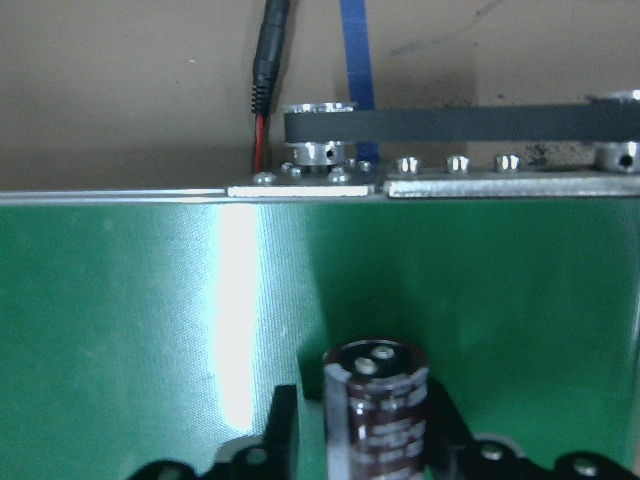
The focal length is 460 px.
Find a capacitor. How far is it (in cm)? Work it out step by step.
Pixel: (374, 377)
Edges: (325, 409), (424, 409)
Size in pixels = 424 - 325 = 99 px
Actual size ≈ 2.8 cm
Distance from the camera = focal length * actual size / size in pixels = 460 * 2.8 / 99 = 13.0 cm
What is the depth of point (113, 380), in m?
0.177
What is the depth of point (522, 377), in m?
0.147
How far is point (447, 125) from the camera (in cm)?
14.3
